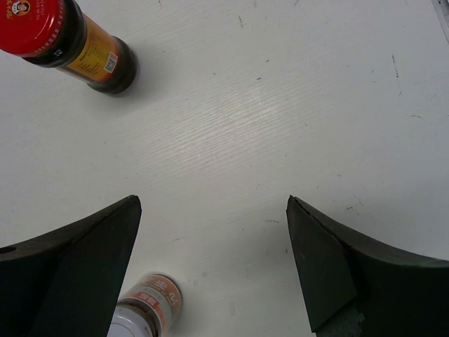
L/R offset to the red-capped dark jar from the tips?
left 0.127 meters
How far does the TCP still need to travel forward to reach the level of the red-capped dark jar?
0.129 meters
